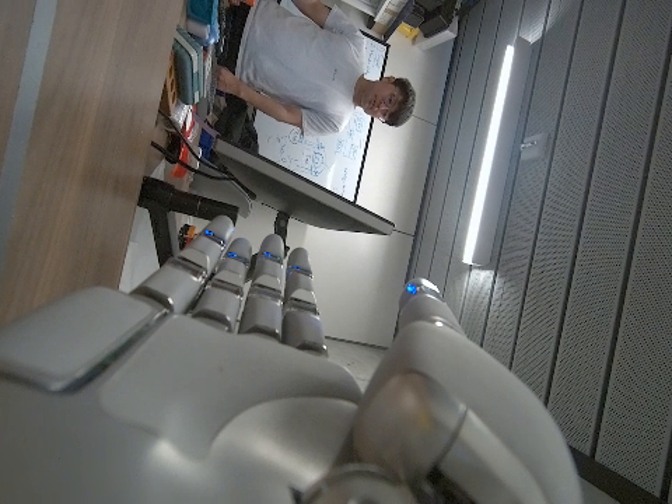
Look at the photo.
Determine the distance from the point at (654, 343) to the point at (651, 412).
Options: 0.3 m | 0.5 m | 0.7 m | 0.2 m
0.2 m
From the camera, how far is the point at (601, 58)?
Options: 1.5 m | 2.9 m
1.5 m
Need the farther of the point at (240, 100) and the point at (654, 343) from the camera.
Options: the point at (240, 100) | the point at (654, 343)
the point at (240, 100)
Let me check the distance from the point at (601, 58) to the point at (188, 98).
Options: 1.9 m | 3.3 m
1.9 m
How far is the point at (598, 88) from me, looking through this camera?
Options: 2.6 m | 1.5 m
1.5 m
